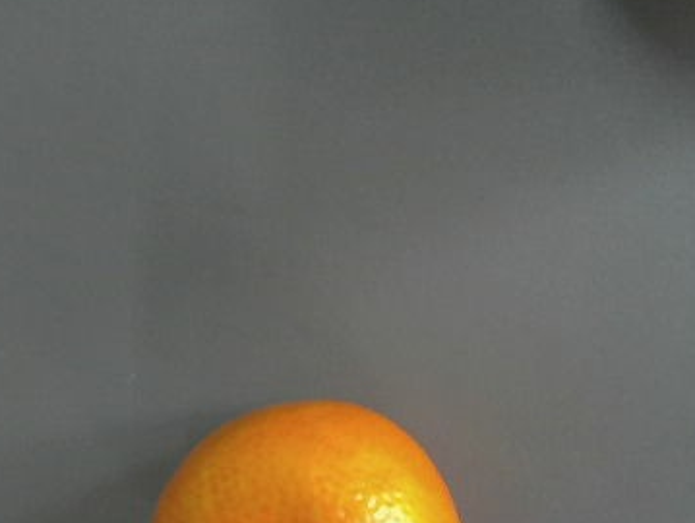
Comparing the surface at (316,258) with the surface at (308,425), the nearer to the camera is the surface at (308,425).
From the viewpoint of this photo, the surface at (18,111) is 24.5 centimeters away.
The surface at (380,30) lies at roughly 23.0 centimeters from the camera.
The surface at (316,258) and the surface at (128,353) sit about 5.5 centimeters from each other.
